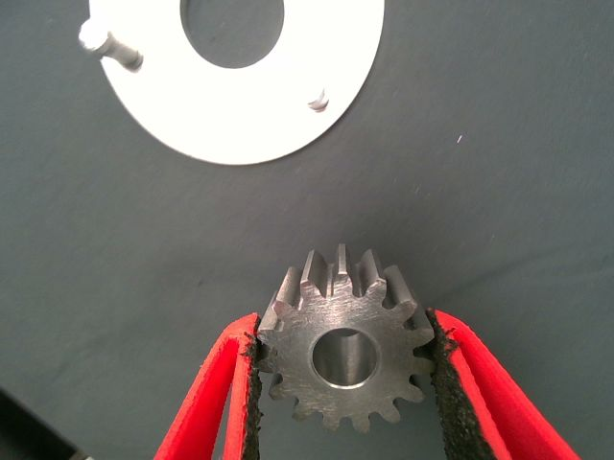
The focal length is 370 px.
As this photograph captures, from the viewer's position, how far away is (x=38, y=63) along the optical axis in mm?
186

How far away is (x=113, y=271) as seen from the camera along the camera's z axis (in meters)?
0.207

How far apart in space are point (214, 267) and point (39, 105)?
124 mm

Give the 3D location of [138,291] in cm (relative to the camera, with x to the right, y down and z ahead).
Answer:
(-9.6, 3.1, 20.8)

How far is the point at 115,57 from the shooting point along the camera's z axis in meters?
0.158

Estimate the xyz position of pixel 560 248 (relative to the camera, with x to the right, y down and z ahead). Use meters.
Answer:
(0.124, 0.006, 0.180)

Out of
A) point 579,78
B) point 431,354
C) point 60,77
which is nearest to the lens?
point 431,354

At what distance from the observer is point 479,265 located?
0.610 ft

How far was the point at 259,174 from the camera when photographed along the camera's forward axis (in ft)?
0.612

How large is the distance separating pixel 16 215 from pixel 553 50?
0.286 m

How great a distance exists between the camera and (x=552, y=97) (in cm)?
16.5

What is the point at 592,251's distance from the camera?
0.586ft

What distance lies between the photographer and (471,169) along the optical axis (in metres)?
0.176

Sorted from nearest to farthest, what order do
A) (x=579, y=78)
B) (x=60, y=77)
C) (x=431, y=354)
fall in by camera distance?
1. (x=431, y=354)
2. (x=579, y=78)
3. (x=60, y=77)

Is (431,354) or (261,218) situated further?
(261,218)

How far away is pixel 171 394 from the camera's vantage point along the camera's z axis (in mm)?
220

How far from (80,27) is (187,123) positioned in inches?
2.86

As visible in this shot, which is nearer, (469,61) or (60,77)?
(469,61)

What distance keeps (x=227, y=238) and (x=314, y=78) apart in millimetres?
90

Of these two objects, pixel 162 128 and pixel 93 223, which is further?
pixel 93 223

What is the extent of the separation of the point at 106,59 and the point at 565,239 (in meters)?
0.237

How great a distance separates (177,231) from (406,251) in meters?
0.121

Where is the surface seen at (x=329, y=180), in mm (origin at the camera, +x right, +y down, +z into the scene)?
(10, -28, 184)
